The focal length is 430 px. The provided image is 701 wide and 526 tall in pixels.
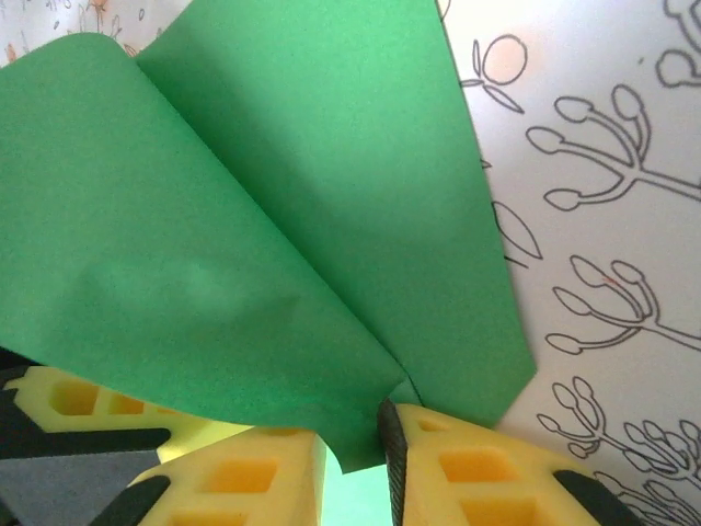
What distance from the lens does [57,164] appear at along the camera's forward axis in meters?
0.073

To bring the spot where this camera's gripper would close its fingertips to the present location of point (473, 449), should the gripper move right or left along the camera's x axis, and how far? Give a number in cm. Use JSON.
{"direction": "right", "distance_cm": 1.9}

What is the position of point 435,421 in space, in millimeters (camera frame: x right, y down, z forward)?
(15, 30, 81)

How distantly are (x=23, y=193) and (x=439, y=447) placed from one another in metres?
0.081

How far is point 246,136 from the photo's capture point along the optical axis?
100 millimetres

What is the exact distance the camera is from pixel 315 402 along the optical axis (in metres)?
0.081

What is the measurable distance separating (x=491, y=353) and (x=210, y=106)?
0.087 m

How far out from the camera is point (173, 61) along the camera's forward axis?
0.111 meters

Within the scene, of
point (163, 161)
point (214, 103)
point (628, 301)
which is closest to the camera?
point (628, 301)

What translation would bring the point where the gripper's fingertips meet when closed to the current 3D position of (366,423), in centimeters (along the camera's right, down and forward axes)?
(0.1, -0.3, -0.6)

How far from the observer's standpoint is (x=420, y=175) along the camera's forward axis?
0.077 m

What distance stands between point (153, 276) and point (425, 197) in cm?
4.9

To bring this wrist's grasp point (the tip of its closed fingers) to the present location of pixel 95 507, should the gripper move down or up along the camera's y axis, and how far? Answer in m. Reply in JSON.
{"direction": "down", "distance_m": 0.023}

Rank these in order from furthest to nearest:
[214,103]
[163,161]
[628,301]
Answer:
1. [214,103]
2. [163,161]
3. [628,301]

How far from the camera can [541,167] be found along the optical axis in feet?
0.210

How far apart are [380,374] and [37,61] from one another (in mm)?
89

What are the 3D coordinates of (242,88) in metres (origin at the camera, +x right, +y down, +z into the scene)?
(-0.025, -0.040, 0.098)

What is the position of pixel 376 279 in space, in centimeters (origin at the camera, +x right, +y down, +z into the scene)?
(0.5, 0.4, 8.8)

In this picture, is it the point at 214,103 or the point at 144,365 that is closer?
the point at 144,365

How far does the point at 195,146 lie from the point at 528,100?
64 millimetres

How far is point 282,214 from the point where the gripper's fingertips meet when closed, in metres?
0.051

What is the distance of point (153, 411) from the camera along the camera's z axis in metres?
0.105

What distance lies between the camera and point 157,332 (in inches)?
2.79

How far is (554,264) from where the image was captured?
0.066 metres

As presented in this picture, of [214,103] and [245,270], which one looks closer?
[245,270]

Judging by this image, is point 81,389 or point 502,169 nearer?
point 502,169

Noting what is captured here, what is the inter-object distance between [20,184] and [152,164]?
2.1cm
